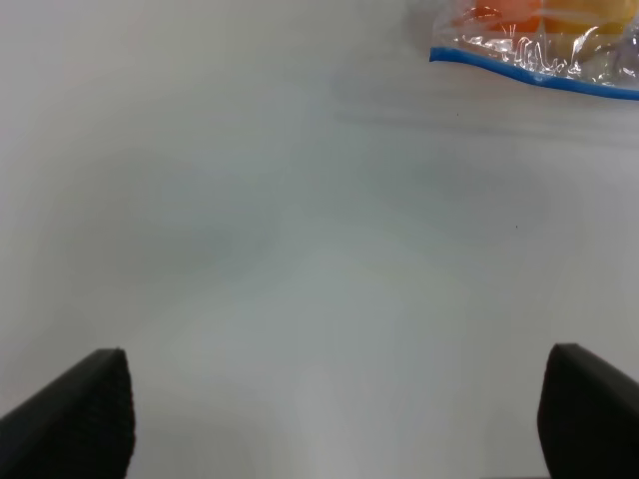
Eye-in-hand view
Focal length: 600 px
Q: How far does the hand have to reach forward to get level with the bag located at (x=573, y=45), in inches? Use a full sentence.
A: The fingertips would come level with the bag located at (x=573, y=45) after a forward move of 15.6 inches.
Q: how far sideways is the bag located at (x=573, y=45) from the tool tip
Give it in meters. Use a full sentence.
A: Seen from the wrist camera, the bag located at (x=573, y=45) is offset from the fingertips by 0.193 meters to the right.
